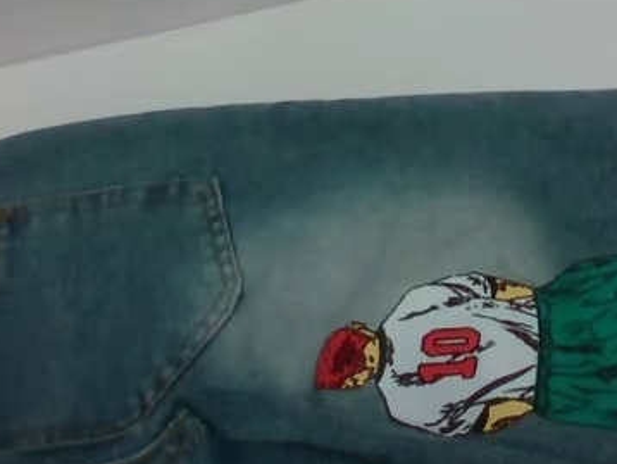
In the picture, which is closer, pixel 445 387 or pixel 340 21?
pixel 445 387

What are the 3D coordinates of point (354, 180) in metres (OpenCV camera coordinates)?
(0.019, -0.021, 0.429)

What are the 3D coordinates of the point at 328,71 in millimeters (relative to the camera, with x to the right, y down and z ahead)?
(9, -73, 474)

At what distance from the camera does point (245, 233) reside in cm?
43.8

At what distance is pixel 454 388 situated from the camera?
0.36 metres

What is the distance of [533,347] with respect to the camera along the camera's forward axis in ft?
1.16

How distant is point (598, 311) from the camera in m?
0.35

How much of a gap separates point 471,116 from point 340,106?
0.06 m

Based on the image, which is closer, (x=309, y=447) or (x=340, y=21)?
(x=309, y=447)

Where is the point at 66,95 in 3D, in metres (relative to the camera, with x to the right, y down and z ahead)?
(-0.125, -0.071, 0.545)

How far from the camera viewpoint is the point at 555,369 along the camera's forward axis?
346 millimetres

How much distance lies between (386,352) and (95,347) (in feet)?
0.42

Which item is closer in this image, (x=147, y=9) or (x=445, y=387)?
(x=445, y=387)

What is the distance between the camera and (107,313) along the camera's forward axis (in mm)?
445

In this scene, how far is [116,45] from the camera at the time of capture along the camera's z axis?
552 mm

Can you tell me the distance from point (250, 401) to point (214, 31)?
21.7 cm

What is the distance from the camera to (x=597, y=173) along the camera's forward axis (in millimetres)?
380

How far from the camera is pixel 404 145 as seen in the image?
1.404ft

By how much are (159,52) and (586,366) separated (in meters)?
0.29

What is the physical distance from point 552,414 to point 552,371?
16 mm

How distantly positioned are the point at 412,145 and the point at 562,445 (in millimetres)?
147
